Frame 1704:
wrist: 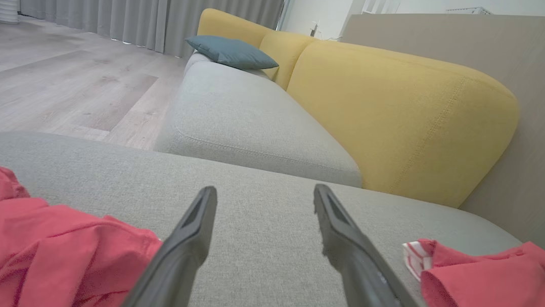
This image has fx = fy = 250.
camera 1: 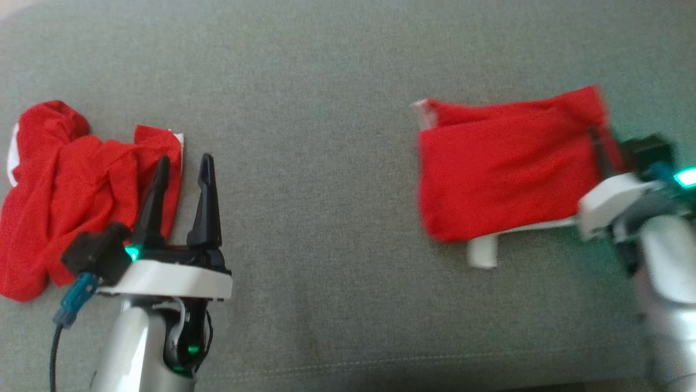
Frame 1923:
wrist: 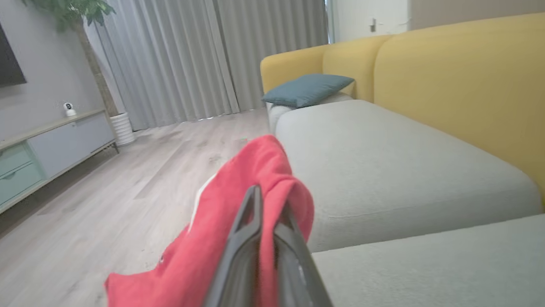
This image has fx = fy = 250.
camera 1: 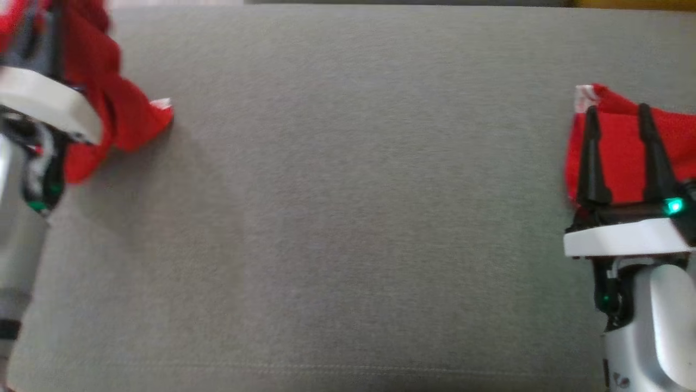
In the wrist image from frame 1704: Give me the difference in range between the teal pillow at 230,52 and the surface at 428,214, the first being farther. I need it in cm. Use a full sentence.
The difference in camera distance, the teal pillow at 230,52 minus the surface at 428,214, is 107.0 centimetres.
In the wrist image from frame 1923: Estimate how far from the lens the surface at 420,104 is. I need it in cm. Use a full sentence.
From the lens, the surface at 420,104 is about 106.3 centimetres away.
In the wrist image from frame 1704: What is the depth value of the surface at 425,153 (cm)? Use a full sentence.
The camera sees the surface at 425,153 at a depth of 64.1 centimetres.
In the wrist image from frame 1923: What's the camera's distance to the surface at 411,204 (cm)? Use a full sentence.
Relative to the camera, the surface at 411,204 sits at a depth of 54.8 centimetres.
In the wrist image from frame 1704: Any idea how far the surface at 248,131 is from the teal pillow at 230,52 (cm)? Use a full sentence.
The surface at 248,131 and the teal pillow at 230,52 are 109.9 centimetres apart.
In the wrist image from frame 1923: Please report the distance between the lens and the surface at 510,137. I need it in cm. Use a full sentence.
In camera coordinates, the surface at 510,137 has a depth of 66.3 centimetres.
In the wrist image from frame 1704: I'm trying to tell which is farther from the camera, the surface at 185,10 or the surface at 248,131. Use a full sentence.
Of the pair the surface at 185,10 and the surface at 248,131, the one farther out is the surface at 185,10.
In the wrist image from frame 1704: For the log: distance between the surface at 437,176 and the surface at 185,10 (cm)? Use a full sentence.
The surface at 437,176 and the surface at 185,10 are 343.4 centimetres apart.
